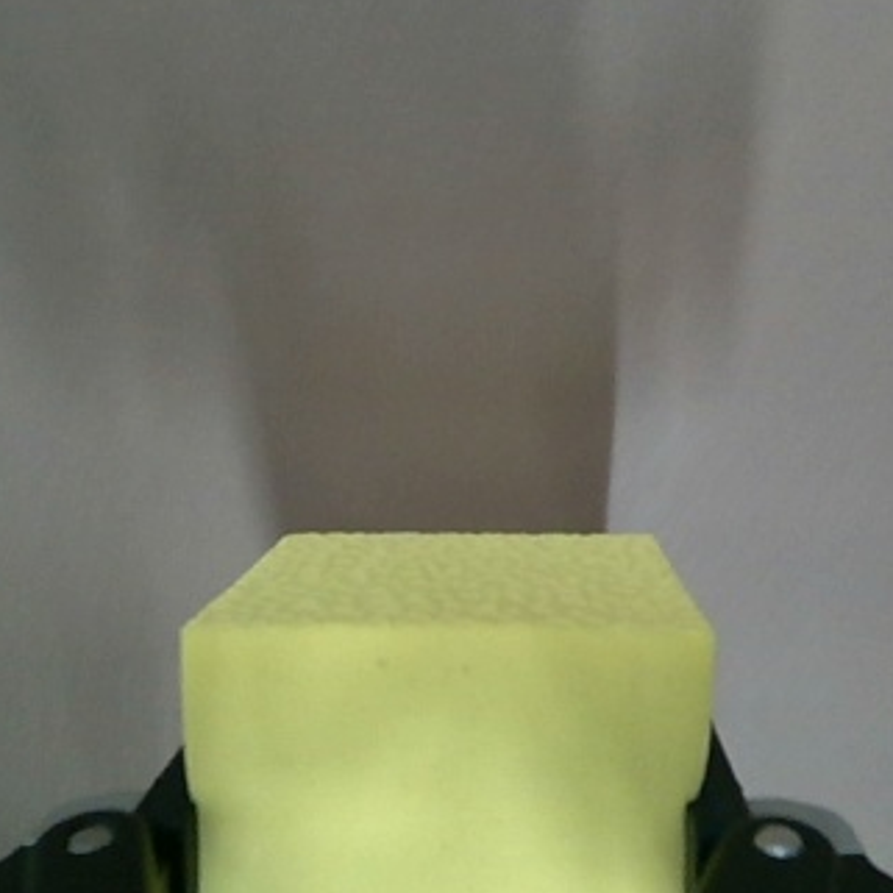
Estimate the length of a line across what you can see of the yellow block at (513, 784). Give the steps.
Real size ≈ 5.8 cm
Endpoints: (193, 784), (696, 784)
Size in the image = 696 - 193 = 503 px
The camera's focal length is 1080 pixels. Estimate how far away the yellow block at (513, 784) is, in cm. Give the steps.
Depth = focal length · real size / size in the image = 1080 · 5.8 / 503 = 12.5 cm
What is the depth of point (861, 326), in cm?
20.4
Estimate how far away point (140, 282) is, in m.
0.195
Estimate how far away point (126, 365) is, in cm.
19.9
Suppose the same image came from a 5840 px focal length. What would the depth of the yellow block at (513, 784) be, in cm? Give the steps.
Depth = focal length · real size / size in the image = 5840 · 5.8 / 503 = 67.3 cm
